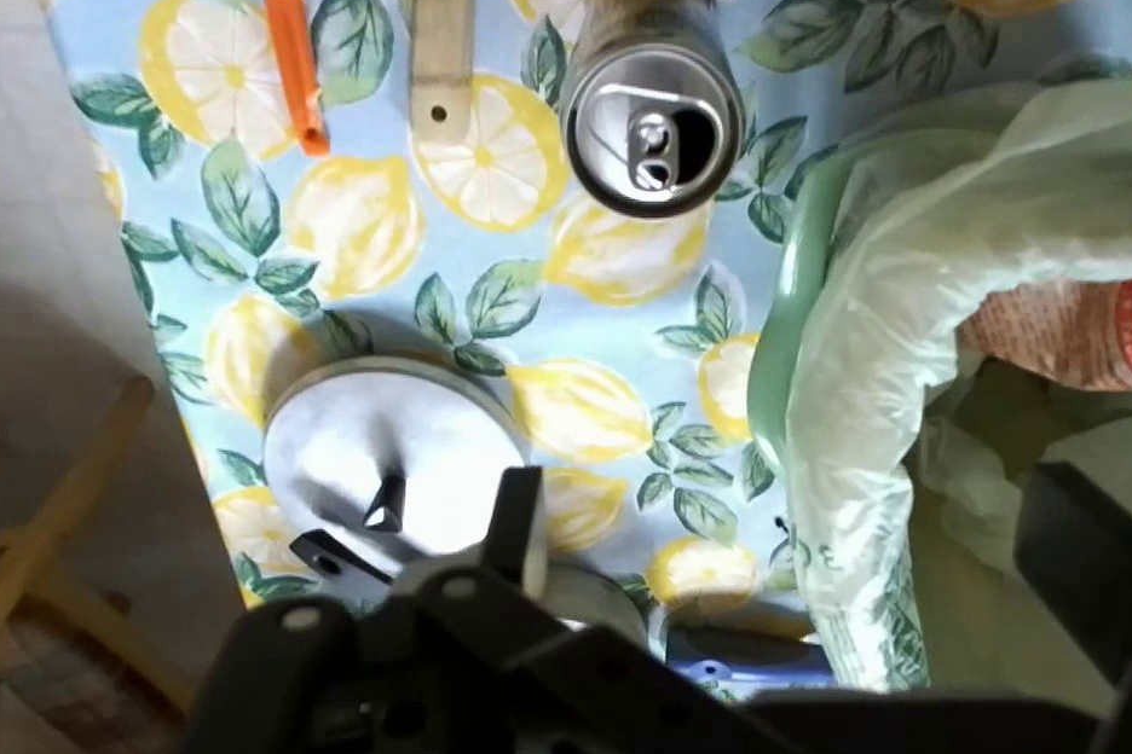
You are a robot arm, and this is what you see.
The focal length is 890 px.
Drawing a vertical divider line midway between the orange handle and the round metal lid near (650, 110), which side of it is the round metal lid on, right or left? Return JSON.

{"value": "right"}

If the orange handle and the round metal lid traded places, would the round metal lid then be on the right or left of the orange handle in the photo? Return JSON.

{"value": "left"}

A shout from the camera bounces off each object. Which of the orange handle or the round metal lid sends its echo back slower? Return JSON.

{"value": "the orange handle"}

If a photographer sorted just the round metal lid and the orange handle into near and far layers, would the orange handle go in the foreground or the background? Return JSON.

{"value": "the background"}

